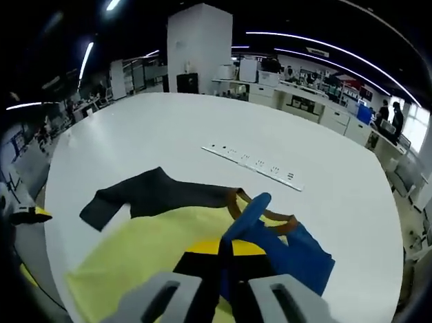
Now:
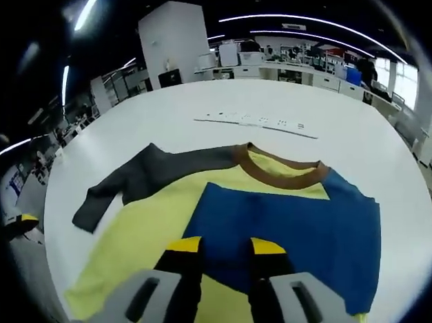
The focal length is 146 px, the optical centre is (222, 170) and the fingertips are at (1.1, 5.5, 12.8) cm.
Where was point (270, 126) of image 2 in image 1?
[263, 171]
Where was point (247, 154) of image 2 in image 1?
[235, 199]
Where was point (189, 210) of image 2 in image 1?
[184, 236]
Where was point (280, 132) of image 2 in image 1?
[269, 180]
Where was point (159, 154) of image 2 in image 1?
[164, 178]
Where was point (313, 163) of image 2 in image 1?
[287, 217]
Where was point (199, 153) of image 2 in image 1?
[198, 187]
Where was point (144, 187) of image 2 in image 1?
[149, 206]
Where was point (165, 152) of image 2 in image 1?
[170, 178]
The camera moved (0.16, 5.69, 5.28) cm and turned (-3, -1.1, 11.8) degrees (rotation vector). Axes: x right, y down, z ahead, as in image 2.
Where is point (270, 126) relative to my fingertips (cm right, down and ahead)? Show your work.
Match in image 1: (263, 171)
Lens distortion: too large to triangulate
Depth ≈ 28.8 cm
Right of the camera ≈ 10.3 cm
Down from the camera ≈ -9.6 cm
From the fingertips = (right, down, depth) - fingertips = (10.3, -9.6, 28.8) - (1.1, 5.5, 12.8) = (9.2, -15.1, 16.0) cm
Is that point where the fingertips would close? no
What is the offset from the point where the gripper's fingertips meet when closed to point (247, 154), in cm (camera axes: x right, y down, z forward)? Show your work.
Match in image 1: (235, 199)
Lens distortion: small
Without the rotation = (235, 199) rotated by (3, 1.1, -11.8) degrees = (243, 188)
Parallax in y = 188 - 154 = 34 px
Pixels from centre = 188 - 170 = 18 px
Depth = (focal length * move down - pixels from centre * move ahead) / parallax = (146 * 5.69 - 18 * 5.28) / 34 = (830.74 - 95.04) / 34 = 735.7 / 34 = 21.6 cm
Right of the camera = (x - centre x) * depth / focal length = (247 - 222) * 21.6 / 146 = 3.7 cm
Down from the camera = (y - centre y) * depth / focal length = (154 - 170) * 21.6 / 146 = -2.4 cm
From the fingertips = (right, down, depth) - fingertips = (3.7, -2.4, 21.6) - (1.1, 5.5, 12.8) = (2.6, -7.9, 8.8) cm
Is that point where the fingertips would close? no
